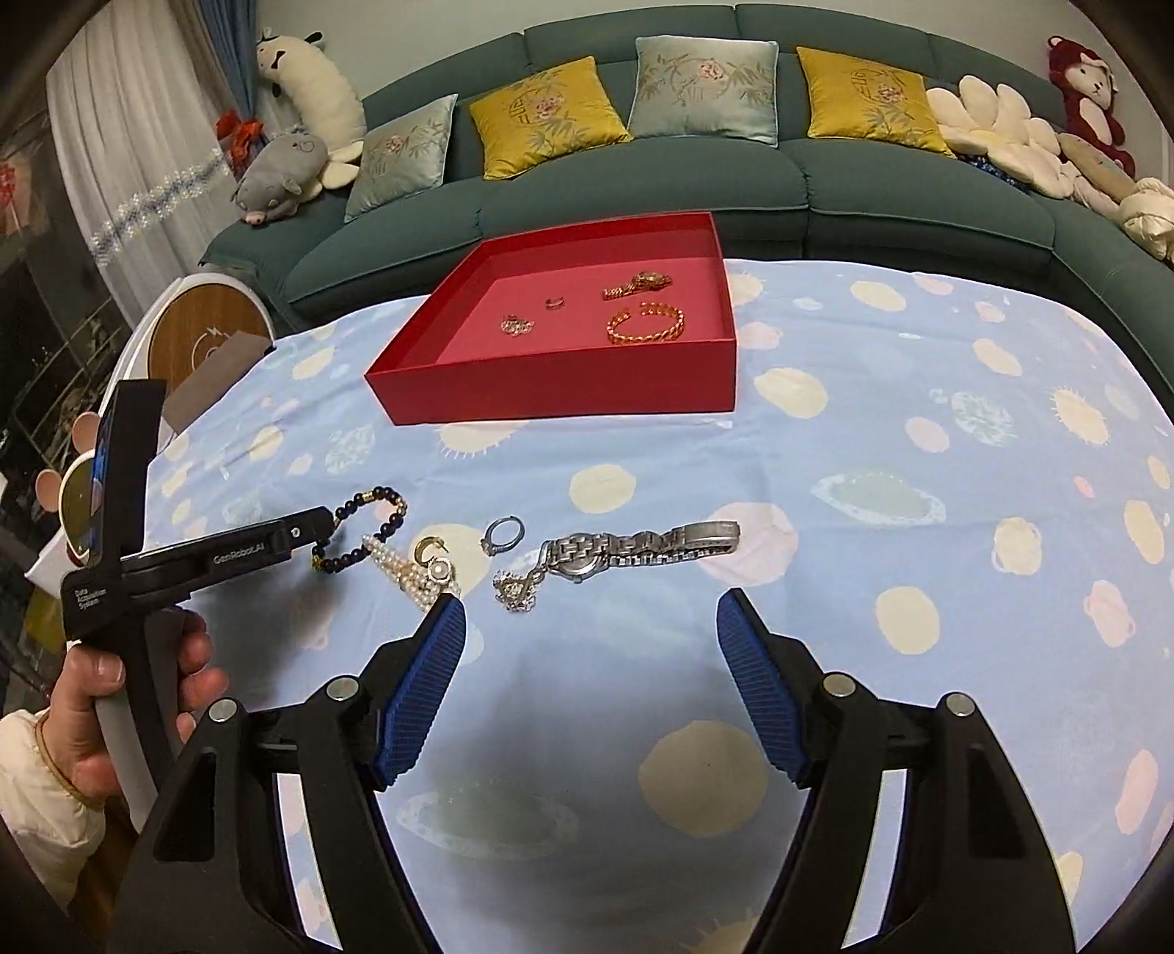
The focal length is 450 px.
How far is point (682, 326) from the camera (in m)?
0.319
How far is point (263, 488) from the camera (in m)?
0.313
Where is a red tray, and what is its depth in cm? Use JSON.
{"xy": [551, 400], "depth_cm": 27.0}
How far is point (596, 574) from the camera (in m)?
0.204
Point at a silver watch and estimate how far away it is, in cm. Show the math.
Position in the image: (638, 549)
Endpoints: (495, 588), (731, 521)
Size in pixels = sqrt((731 - 495)**2 + (588 - 521)**2) = 245 px
Real size ~ 11.6 cm
Depth = focal length * real size / size in pixels = 450 * 11.6 / 245 = 21.3 cm
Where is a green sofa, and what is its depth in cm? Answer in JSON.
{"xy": [734, 169], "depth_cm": 72.9}
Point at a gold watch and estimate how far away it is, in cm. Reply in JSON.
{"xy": [636, 282], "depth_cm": 36.9}
